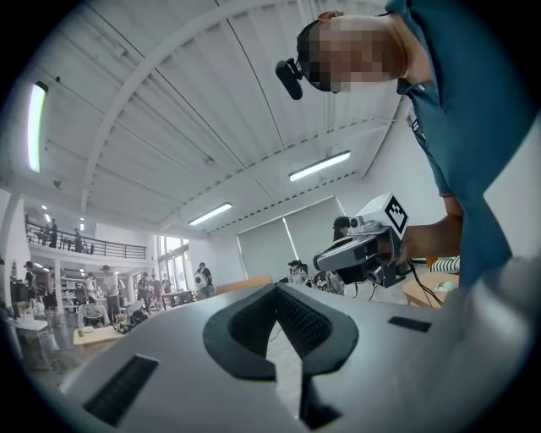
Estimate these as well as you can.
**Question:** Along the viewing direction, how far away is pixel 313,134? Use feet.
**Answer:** 5.8

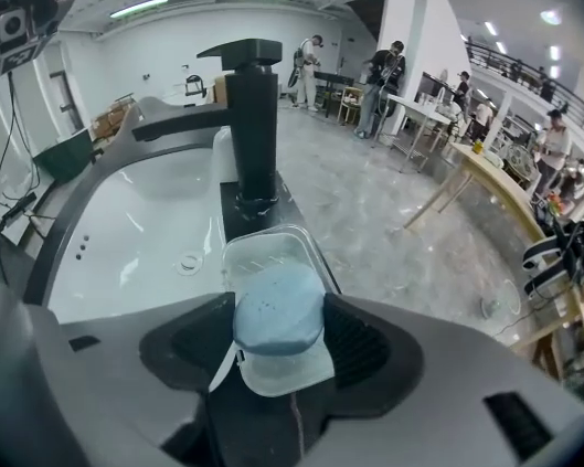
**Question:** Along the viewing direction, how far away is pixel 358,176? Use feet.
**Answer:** 5.4

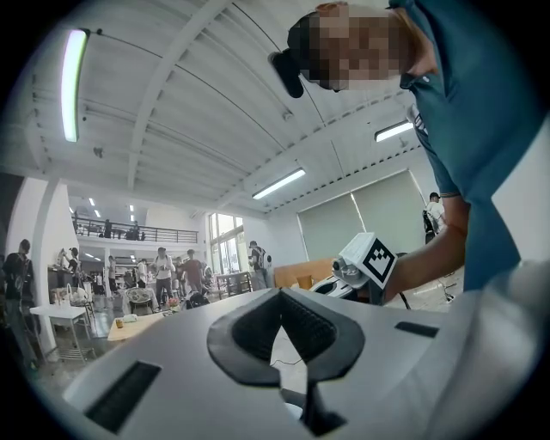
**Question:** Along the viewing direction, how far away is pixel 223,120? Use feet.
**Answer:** 4.1

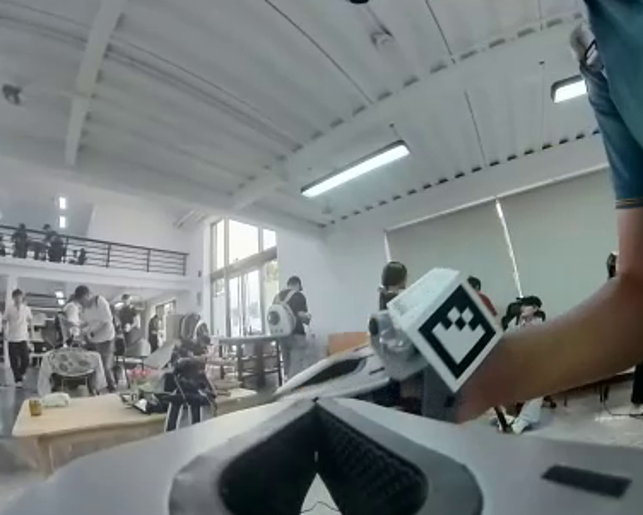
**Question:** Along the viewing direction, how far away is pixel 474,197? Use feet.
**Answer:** 10.4

